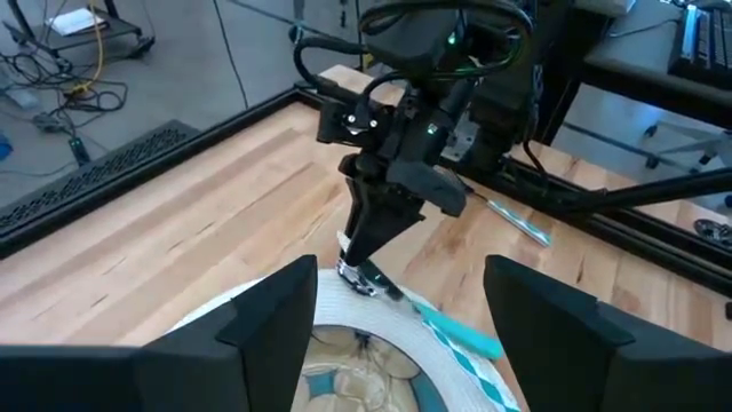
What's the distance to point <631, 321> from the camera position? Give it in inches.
roughly 2.6 in
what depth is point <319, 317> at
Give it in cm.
roughly 38.6 cm
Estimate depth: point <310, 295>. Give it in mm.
roughly 99 mm
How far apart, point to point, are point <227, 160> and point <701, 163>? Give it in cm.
roughly 270.9 cm
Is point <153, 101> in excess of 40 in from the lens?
yep
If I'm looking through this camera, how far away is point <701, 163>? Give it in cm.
roughly 216.0 cm
